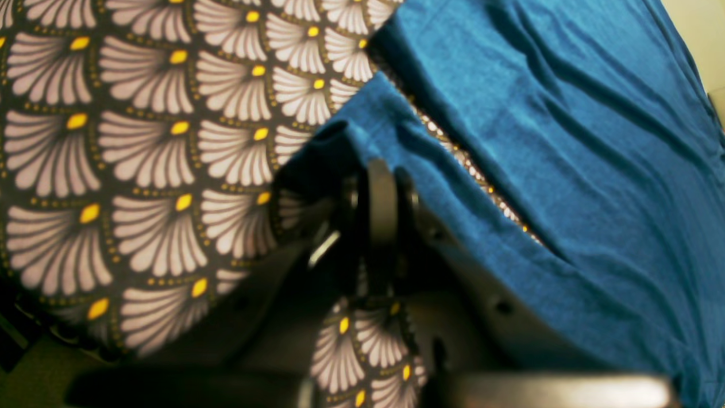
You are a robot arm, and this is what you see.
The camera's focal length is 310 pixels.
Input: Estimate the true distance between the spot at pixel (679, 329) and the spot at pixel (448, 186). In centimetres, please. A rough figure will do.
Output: 30
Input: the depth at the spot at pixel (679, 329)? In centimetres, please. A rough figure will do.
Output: 28
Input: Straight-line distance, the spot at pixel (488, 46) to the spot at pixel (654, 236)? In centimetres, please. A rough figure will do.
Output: 25
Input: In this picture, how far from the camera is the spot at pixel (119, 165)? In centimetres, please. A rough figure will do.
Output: 11
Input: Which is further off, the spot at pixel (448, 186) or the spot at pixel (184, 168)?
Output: spot at pixel (448, 186)
